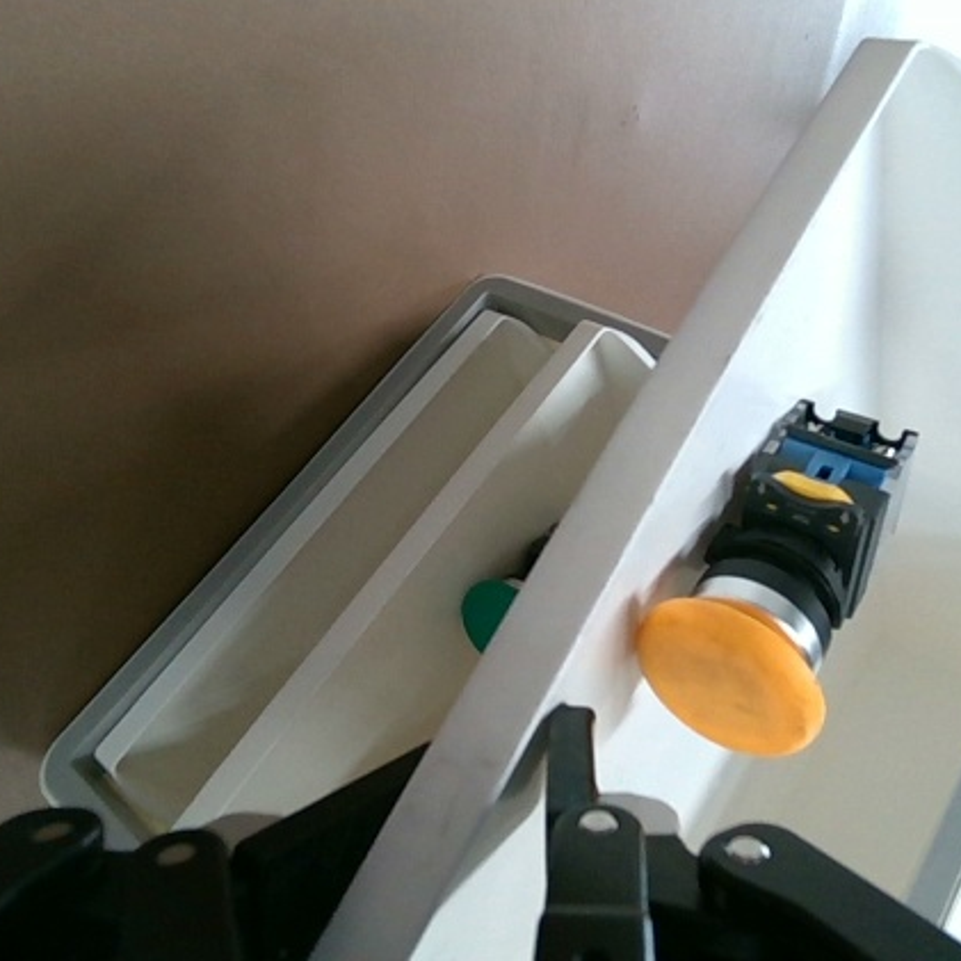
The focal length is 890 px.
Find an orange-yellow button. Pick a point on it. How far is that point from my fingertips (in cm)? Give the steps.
Where the fingertips would meet: at (501, 757), depth ≈ 16.4 cm
Orange-yellow button: at (715, 653), depth ≈ 17.9 cm
Forward = object depth − fingertip depth = 17.9 − 16.4 = 1.5 cm
Right of the fingertips ≈ 4.2 cm
Down from the fingertips ≈ -1.6 cm
Distance = √(forward² + right² + down²) = √(1.5² + 4.2² + (-1.6)²) = 4.7 cm
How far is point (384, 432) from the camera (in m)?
0.392
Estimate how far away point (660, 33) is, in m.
0.487
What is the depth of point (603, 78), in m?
0.459
